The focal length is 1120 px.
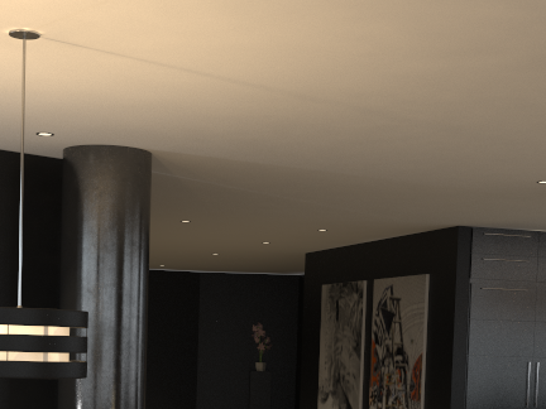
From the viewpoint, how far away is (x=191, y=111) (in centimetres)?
582

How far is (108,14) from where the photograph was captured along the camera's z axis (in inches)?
165

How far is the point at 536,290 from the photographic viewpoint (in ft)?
35.7

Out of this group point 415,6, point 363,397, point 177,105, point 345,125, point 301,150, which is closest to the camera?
point 415,6

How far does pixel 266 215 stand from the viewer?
10.2 meters

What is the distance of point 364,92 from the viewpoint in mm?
5340

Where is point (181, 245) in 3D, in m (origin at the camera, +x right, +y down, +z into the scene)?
(-1.10, 0.49, 13.52)

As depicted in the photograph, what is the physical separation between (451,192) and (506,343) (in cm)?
275

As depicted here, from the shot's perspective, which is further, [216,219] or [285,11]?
[216,219]

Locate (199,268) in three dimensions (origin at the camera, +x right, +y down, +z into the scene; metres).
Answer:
(-1.15, 0.98, 17.47)

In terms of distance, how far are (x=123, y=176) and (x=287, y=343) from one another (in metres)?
11.7

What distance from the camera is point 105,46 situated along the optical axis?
4605mm

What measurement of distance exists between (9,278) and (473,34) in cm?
370

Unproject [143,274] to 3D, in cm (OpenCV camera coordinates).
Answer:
(-80, 43, 689)

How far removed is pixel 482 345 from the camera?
34.8ft

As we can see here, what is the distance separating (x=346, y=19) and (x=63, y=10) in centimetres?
101

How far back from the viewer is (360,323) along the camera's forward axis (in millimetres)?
12362

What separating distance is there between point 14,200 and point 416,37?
3.47 m

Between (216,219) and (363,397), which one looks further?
(363,397)

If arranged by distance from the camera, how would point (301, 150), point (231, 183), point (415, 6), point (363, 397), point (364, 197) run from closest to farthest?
point (415, 6) → point (301, 150) → point (231, 183) → point (364, 197) → point (363, 397)

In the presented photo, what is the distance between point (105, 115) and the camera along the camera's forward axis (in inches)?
235

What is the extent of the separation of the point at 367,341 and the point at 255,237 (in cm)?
166
